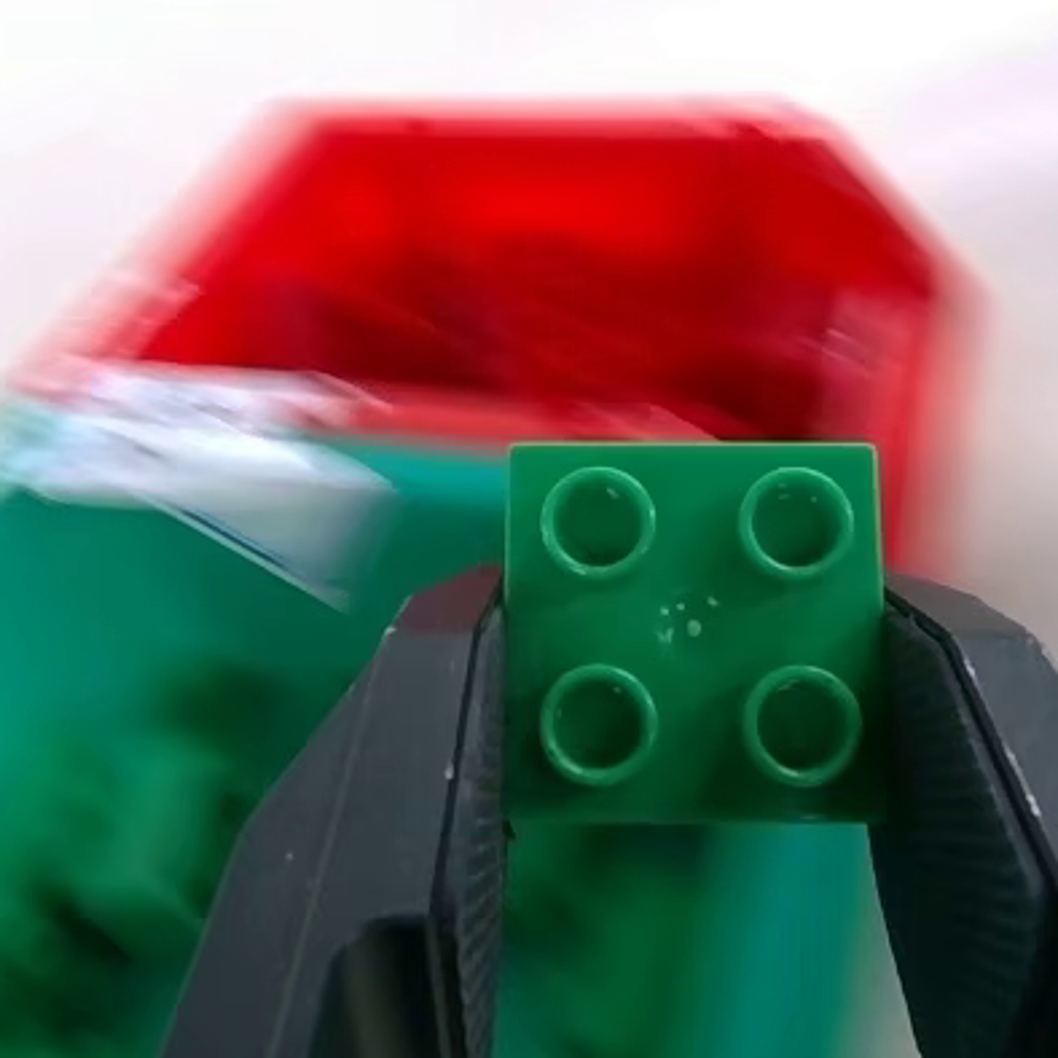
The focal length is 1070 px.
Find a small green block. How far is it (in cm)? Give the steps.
Location: (694, 584)
Edges: (695, 444), (695, 820)
Size in pixels = 820 − 444 = 376 px
True size ≈ 3.0 cm
Distance from the camera = focal length × true size ÷ size in pixels = 1070 × 3.0 ÷ 376 = 8.5 cm
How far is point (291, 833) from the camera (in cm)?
6.1
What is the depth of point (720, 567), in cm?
8.5
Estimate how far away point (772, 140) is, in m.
0.242
